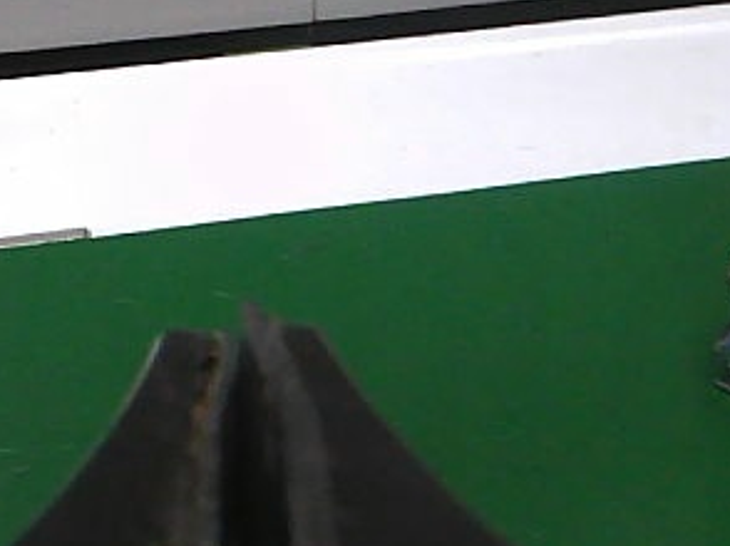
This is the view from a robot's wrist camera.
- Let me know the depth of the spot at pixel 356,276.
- Somewhere near 0.40 metres.
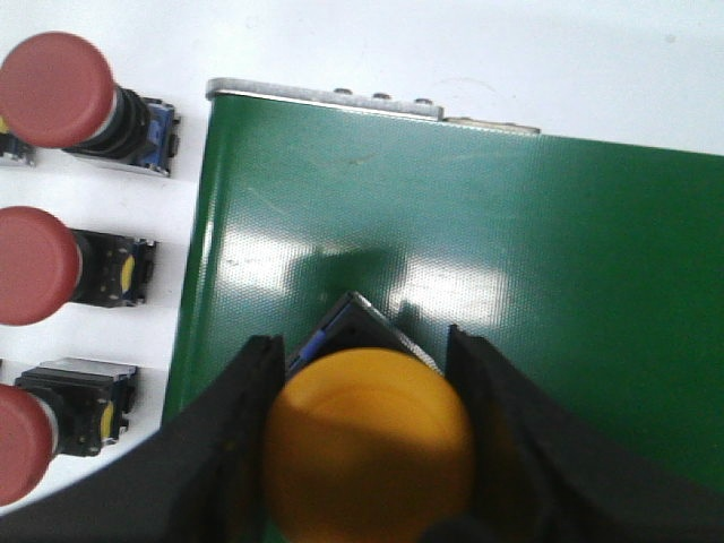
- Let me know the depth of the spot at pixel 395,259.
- Somewhere near 0.18 metres.
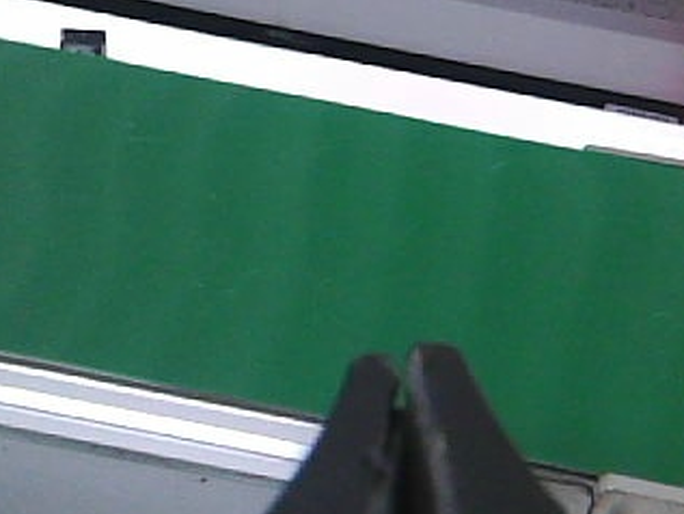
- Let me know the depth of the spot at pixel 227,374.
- Somewhere near 0.26 metres.
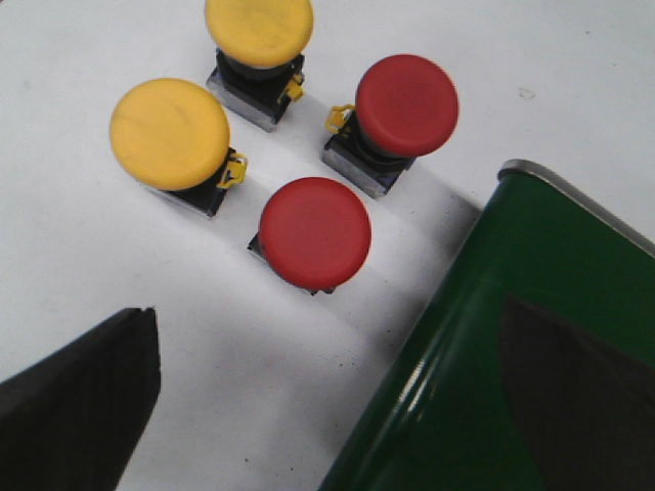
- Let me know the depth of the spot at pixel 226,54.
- Somewhere near 0.18 metres.
